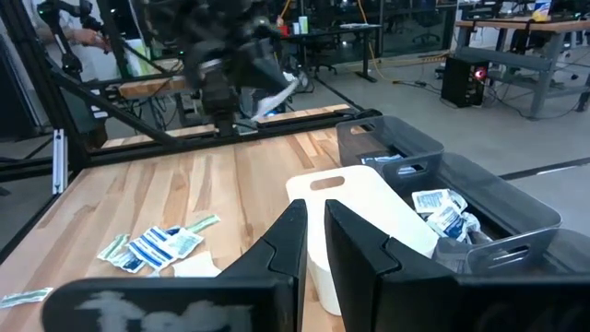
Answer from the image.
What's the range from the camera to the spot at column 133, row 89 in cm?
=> Roughly 165 centimeters
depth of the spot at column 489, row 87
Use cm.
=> Roughly 311 centimeters
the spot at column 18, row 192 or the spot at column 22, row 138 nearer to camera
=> The spot at column 18, row 192
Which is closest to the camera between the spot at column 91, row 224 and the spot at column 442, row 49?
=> The spot at column 91, row 224
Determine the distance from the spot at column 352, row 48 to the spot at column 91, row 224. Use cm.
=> Roughly 436 centimeters
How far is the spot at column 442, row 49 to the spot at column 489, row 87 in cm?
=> Roughly 175 centimeters
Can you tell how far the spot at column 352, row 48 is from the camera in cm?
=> Roughly 431 centimeters
